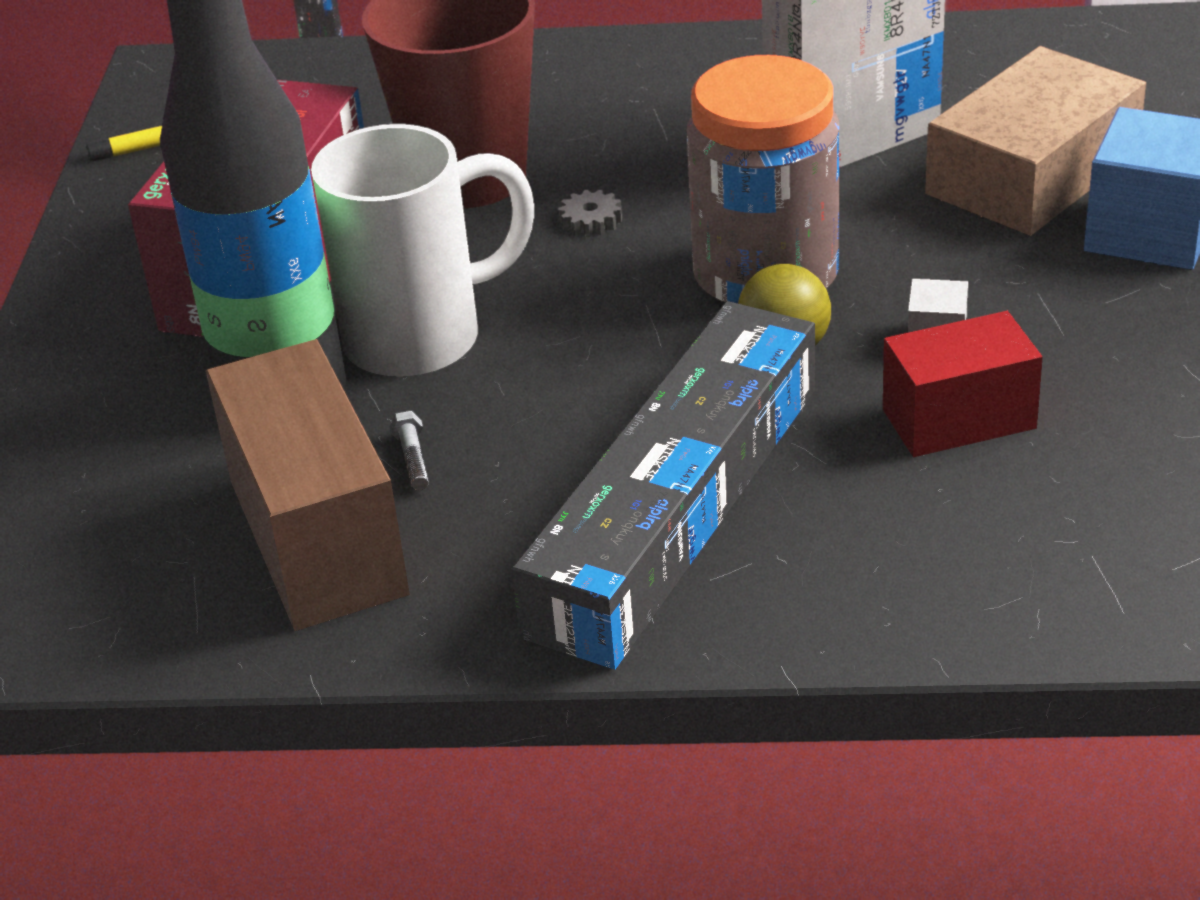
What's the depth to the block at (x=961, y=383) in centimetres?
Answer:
Estimated at 91 centimetres.
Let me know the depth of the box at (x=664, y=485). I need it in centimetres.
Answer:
About 86 centimetres.
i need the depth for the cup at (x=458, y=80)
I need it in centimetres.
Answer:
It's about 105 centimetres away.
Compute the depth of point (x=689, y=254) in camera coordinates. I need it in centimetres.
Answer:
I'd say 106 centimetres.
